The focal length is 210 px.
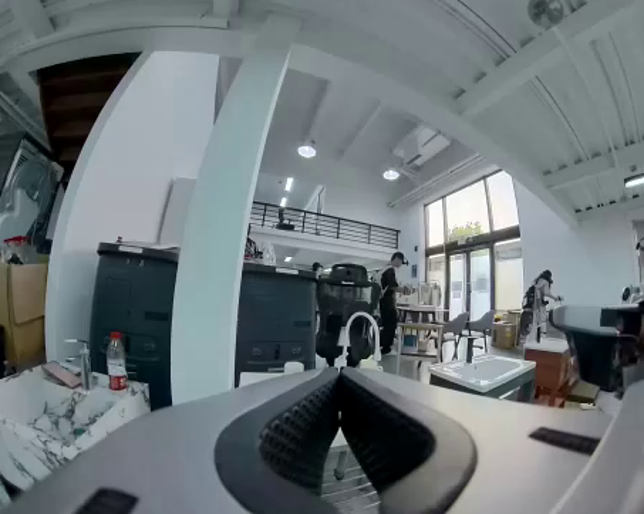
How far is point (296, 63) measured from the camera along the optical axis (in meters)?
1.164

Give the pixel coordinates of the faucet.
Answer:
(344, 335)

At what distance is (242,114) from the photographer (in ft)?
2.696

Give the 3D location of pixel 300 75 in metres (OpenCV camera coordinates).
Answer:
(-0.530, -4.094, 4.034)

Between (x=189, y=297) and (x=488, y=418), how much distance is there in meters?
0.820

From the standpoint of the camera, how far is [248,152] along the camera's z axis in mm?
810

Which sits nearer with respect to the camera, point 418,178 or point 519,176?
point 519,176

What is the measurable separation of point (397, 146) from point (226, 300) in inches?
251.77

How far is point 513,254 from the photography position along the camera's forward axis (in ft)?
13.153

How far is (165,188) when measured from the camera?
179.3 cm

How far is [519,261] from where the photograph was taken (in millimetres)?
3855

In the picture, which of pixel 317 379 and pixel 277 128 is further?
pixel 277 128

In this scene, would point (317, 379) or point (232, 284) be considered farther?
point (232, 284)

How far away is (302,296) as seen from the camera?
4.134ft

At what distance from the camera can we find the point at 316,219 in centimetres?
673.7

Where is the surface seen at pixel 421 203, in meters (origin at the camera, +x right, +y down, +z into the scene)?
(3.487, -1.902, 7.008)

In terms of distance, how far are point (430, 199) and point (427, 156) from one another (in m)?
1.679

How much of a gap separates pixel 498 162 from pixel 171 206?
11.130 feet
